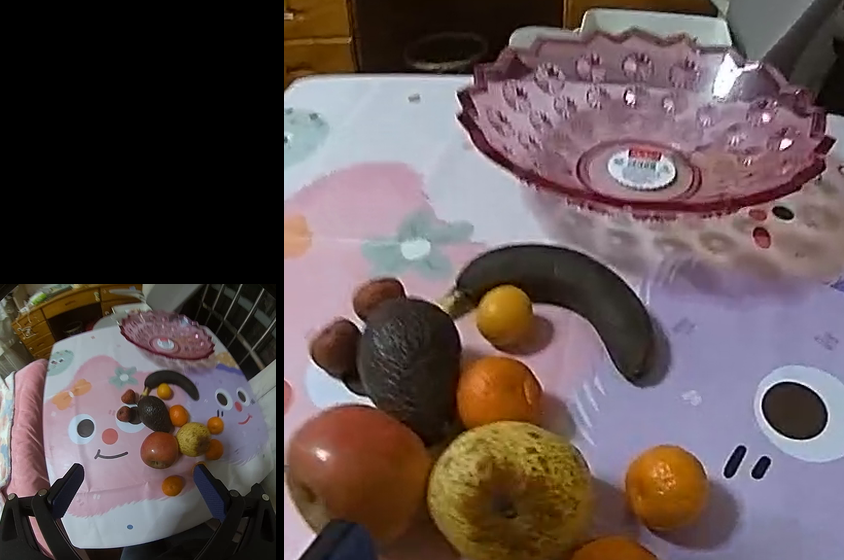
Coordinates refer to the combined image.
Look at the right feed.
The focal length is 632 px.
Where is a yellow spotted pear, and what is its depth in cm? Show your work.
Position in the image: (513, 495)
Endpoints: (435, 465), (588, 529)
Size in pixels = sqrt((588 - 435)**2 + (529 - 465)**2) = 166 px
Physical size ~ 7.2 cm
Distance = focal length * physical size / size in pixels = 632 * 7.2 / 166 = 27.4 cm
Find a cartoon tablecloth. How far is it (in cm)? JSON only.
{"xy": [842, 436], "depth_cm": 35.2}
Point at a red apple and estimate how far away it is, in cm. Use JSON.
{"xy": [355, 473], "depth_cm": 25.0}
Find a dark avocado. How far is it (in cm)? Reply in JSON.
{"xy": [409, 366], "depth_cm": 29.9}
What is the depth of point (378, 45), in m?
1.362
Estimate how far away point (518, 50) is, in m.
0.492
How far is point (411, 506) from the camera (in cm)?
26.5
